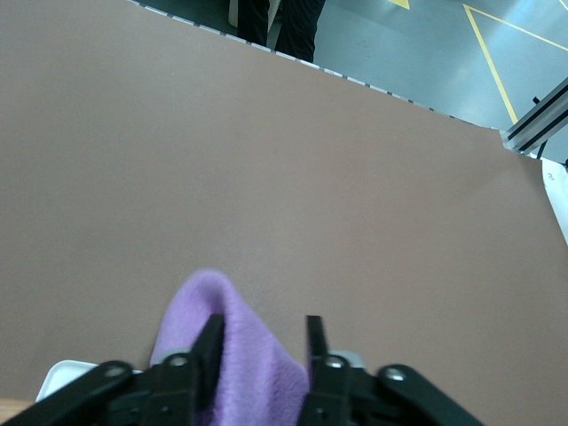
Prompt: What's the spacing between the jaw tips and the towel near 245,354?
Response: 0.6 in

